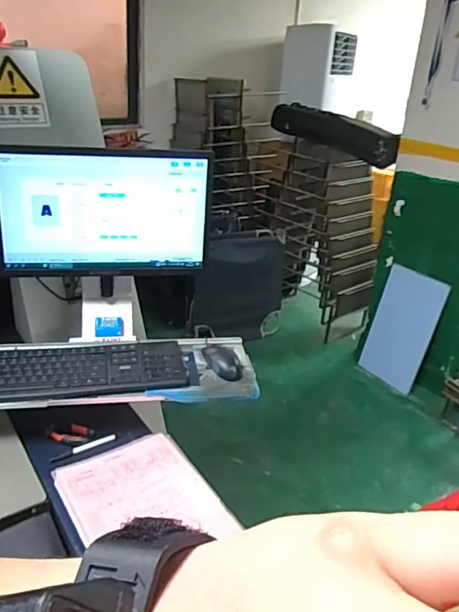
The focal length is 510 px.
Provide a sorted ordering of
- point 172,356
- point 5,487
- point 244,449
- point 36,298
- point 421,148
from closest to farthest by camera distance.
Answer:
point 5,487
point 172,356
point 36,298
point 244,449
point 421,148

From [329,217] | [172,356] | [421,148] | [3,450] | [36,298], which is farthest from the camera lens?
[329,217]

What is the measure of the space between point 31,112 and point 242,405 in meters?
1.718

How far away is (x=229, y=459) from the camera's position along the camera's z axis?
2243 millimetres

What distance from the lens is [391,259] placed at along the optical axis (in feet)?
9.281

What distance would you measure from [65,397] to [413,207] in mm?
2202

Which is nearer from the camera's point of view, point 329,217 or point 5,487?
point 5,487

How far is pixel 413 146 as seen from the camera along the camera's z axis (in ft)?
8.339

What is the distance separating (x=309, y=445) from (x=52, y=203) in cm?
182.4

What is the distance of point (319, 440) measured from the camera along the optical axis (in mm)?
2473

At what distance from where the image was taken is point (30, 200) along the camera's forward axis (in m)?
0.976

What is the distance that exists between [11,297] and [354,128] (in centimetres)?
201.9

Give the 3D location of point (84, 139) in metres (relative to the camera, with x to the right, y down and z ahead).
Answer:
(-0.389, -0.444, 1.330)

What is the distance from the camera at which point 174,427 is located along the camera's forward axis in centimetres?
219.5

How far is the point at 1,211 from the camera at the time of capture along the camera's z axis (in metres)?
0.973

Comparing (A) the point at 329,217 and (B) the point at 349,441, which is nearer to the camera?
(B) the point at 349,441

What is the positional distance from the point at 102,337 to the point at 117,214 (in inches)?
11.05

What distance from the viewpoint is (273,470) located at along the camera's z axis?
2.275m

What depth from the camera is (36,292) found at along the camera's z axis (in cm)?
124.9

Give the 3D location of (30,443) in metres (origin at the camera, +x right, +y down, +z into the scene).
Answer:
(-0.379, 0.261, 0.969)

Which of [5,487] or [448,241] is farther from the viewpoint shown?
[448,241]

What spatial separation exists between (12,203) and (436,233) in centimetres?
215.7

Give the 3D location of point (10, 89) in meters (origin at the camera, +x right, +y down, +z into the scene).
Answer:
(-0.546, -0.539, 1.228)
